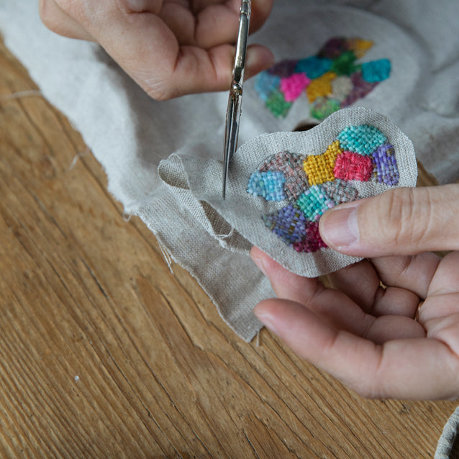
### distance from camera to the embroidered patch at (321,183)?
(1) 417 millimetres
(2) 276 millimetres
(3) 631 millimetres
(2)

